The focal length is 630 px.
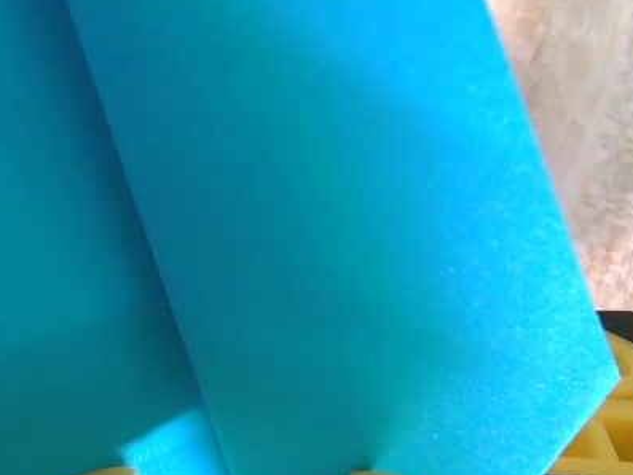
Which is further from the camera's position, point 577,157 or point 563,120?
point 577,157

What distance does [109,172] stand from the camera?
0.235 ft

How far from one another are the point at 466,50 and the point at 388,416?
0.165 ft

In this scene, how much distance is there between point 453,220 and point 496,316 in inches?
0.62

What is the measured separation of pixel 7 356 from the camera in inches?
2.59

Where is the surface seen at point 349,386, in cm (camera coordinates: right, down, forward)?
(0.5, 2.1, 8.9)

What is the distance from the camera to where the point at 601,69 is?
215 mm

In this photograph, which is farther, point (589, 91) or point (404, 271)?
point (589, 91)

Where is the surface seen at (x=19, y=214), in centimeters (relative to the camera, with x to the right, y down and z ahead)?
(-3.2, -0.3, 6.4)

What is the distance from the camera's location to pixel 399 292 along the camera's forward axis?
0.280 feet

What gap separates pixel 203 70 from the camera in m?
0.073

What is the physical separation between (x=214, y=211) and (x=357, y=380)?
0.032 meters

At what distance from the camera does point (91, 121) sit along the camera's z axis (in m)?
0.069

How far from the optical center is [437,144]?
8.1 centimetres

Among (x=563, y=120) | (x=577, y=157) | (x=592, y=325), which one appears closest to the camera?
(x=592, y=325)

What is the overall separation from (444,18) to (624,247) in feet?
0.964

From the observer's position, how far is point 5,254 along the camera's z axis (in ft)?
0.209

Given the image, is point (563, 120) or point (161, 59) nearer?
point (161, 59)

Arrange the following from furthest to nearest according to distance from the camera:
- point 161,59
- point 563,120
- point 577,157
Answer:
point 577,157 → point 563,120 → point 161,59

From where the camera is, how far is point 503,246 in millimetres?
86

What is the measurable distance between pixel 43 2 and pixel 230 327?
45mm

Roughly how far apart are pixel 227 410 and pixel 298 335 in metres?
0.016

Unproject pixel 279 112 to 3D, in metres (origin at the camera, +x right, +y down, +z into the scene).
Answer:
(-0.005, -0.015, 0.077)
